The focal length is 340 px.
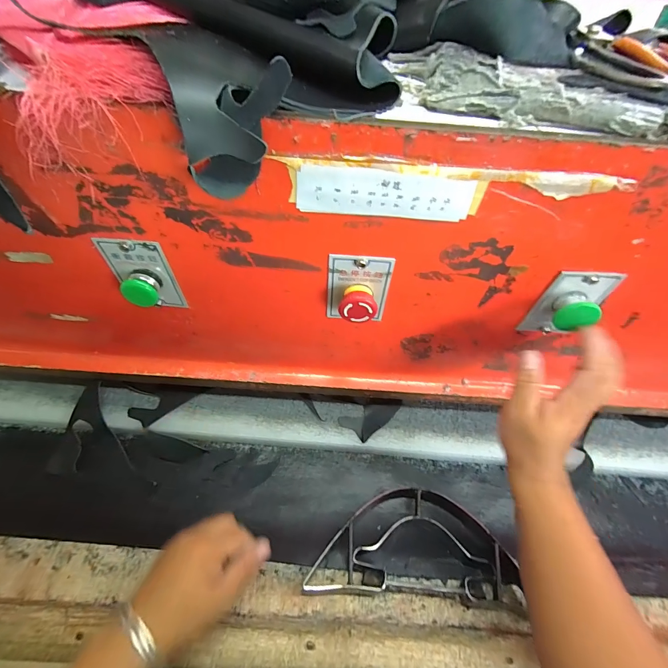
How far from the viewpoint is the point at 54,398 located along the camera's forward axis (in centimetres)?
48.2

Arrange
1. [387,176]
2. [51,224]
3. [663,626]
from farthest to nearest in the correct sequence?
[663,626] > [51,224] > [387,176]

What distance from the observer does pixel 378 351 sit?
1.433 feet

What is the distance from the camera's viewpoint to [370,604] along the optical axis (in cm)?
39.0

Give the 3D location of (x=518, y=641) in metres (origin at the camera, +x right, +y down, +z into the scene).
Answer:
(0.195, 0.325, 0.360)

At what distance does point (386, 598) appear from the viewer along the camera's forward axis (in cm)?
39.5

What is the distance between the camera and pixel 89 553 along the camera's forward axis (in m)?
0.402

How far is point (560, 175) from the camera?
9.38 inches

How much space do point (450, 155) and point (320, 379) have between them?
0.320 m

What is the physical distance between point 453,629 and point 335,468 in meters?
0.218

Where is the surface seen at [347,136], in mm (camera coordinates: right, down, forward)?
(9, -131, 226)

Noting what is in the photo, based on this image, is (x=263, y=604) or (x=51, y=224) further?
(x=263, y=604)

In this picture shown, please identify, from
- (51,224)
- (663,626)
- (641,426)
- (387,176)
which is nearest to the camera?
(387,176)

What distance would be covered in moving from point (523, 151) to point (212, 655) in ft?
1.671

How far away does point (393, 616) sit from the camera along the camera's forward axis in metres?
0.385

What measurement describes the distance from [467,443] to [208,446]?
1.229 ft

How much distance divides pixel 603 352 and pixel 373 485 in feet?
1.062

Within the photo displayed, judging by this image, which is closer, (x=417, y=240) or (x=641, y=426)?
(x=417, y=240)

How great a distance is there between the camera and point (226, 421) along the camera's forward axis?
482 mm

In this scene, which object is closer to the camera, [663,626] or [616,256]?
[616,256]

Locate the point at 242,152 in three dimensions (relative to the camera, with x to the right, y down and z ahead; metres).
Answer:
(-0.059, -0.117, 0.220)

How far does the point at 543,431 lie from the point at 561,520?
0.254ft

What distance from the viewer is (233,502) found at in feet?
1.485
